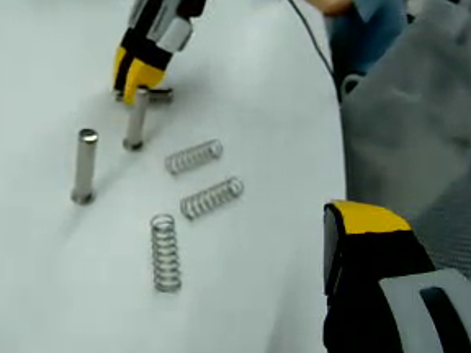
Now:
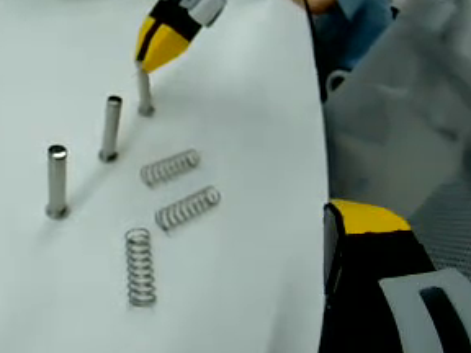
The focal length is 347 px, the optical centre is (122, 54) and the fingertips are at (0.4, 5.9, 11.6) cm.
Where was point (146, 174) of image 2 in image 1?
[170, 163]
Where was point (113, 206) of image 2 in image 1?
[138, 194]
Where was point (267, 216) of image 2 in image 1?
[288, 207]
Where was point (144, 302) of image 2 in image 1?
[169, 288]
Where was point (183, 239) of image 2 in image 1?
[207, 228]
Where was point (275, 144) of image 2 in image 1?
[295, 138]
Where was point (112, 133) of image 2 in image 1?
[138, 122]
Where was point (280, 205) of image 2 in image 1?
[301, 197]
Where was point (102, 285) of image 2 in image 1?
[126, 271]
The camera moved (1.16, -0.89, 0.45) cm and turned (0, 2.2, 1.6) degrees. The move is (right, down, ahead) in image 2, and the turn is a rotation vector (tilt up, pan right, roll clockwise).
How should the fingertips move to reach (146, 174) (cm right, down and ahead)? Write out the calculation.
Match in image 1: (170, 163)
Lens distortion: too large to triangulate
Depth ≈ 26.8 cm
Right of the camera ≈ 1.9 cm
Down from the camera ≈ 9.7 cm
Offset = (right, down, depth) − fingertips = (1.9, 9.7, 26.8) − (0.4, 5.9, 11.6) = (1.5, 3.8, 15.2) cm
Is that point where the fingertips would close? no
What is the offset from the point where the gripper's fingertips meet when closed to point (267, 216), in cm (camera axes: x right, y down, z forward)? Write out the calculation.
Match in image 1: (288, 207)
Lens distortion: noticeable, but triangulation still works here
Corrected for the turn = (288, 207) rotated by (0, -2.2, -1.6) degrees = (276, 200)
Shift in y = 200 − 216 = -16 px
Pixels from centre = 200 − 54 = 146 px
Depth = (focal length × move down − pixels from centre × move ahead) / shift = (347 × (-0.89) − 146 × 0.45) / (-16) = (-308.83 − 65.7) / (-16) = -374.53 / (-16) = 23.4 cm
Right of the camera ≈ 11.4 cm
Down from the camera ≈ 12.7 cm
Offset = (right, down, depth) − fingertips = (11.4, 12.7, 23.4) − (0.4, 5.9, 11.6) = (11.0, 6.8, 11.8) cm
Is that point where the fingertips would close? no
